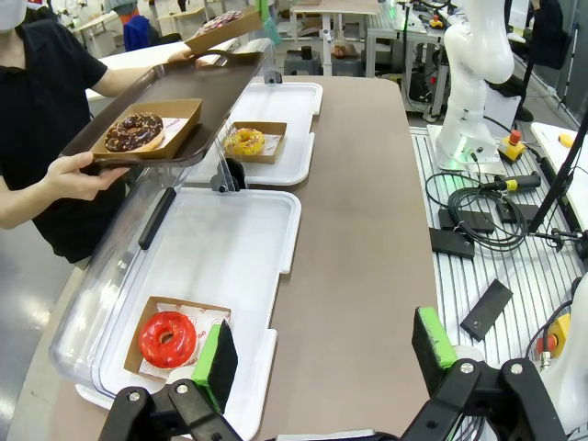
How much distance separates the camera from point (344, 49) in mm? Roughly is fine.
Looks like 2420 millimetres.
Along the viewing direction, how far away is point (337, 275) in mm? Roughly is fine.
The depth is 540 millimetres.
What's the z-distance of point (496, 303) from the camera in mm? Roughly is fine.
The depth is 612 millimetres.
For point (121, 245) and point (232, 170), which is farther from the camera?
point (232, 170)
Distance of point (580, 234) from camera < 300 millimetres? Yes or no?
no
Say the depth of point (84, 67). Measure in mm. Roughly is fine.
610 millimetres or so.
